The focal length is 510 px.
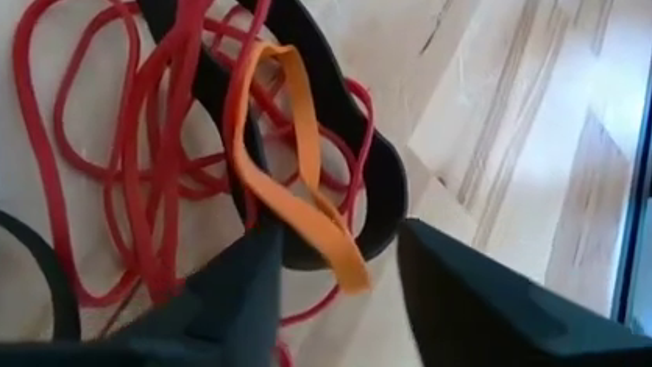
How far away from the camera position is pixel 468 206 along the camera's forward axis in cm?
19.7

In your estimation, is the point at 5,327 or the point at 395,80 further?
the point at 395,80

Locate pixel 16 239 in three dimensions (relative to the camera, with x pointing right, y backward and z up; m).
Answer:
(-0.063, -0.100, -0.012)

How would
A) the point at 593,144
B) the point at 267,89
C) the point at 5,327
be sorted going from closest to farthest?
the point at 5,327 → the point at 267,89 → the point at 593,144

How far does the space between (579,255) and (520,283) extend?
0.189 meters

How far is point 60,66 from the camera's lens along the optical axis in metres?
0.111

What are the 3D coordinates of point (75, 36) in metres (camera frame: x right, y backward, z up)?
(-0.059, -0.115, 0.035)

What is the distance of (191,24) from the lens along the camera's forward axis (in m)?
0.104

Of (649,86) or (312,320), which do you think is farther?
(649,86)

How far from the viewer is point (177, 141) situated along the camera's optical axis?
11.8 cm

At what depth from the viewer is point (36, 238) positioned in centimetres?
10.0

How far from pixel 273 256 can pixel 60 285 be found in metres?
0.048

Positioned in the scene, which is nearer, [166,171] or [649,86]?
[166,171]

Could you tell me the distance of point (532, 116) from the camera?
240 mm

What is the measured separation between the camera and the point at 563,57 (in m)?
0.274

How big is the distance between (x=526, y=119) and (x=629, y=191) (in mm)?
96

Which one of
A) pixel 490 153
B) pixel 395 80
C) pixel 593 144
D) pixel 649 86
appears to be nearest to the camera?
pixel 395 80

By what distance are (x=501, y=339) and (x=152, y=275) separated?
0.076 metres

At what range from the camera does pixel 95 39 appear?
0.385ft

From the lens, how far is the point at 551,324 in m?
0.065

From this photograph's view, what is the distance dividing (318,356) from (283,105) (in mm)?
70

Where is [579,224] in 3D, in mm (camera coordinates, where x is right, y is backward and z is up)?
(120, -247, -19)

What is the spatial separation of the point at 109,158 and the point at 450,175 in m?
0.125
